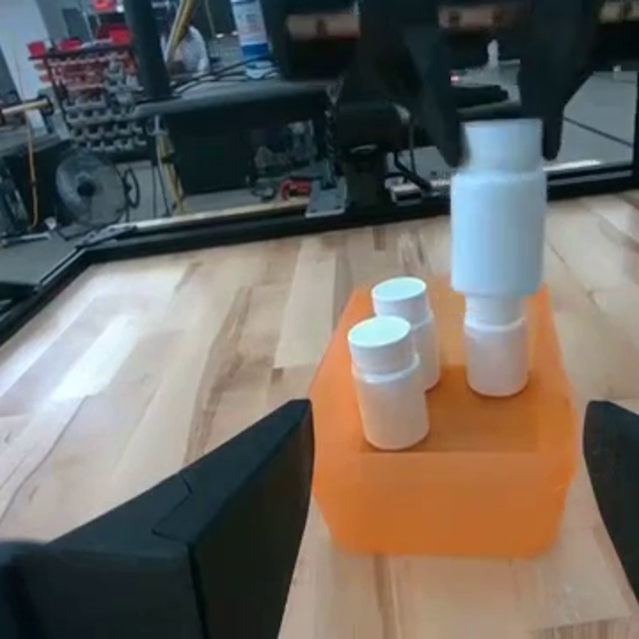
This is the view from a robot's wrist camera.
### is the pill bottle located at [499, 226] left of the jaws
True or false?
false

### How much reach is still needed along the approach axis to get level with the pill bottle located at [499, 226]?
0.126 m from the fingertips.

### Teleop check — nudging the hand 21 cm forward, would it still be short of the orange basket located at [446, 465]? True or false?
false

